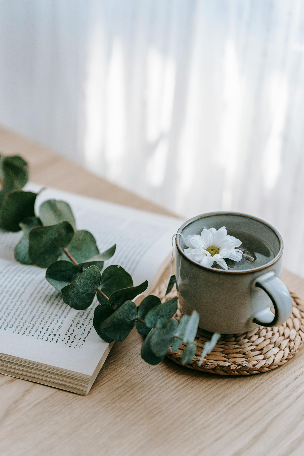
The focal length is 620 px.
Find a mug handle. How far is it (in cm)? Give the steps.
Position in the image: (276, 299)
Endpoints: (271, 271), (275, 325)
Span in pixels = √((275 - 271)² + (325 - 271)²) = 54 px
Physical span ≈ 4.2 cm
Depth = focal length × physical span / span in pixels = 620 × 4.2 / 54 = 48.2 cm
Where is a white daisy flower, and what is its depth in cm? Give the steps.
Position in the image: (213, 247)
Endpoints: (187, 246), (240, 250)
Span in pixels = √((240 - 187)² + (250 - 246)²) = 53 px
Physical span ≈ 4.4 cm
Depth = focal length × physical span / span in pixels = 620 × 4.4 / 53 = 51.5 cm
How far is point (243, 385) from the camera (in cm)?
50.0
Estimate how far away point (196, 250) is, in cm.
49.2
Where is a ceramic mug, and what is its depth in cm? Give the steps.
Position in the image: (229, 286)
Endpoints: (190, 219), (269, 326)
Span in pixels = √((269 - 190)² + (326 - 219)²) = 133 px
Physical span ≈ 10.4 cm
Depth = focal length × physical span / span in pixels = 620 × 10.4 / 133 = 48.5 cm
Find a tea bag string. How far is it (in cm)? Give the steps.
Position in the image: (173, 250)
Endpoints: (169, 279), (178, 232)
Span in pixels = √((178 - 169)² + (279 - 232)²) = 48 px
Physical span ≈ 4.0 cm
Depth = focal length × physical span / span in pixels = 620 × 4.0 / 48 = 51.7 cm
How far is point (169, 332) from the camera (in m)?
0.450
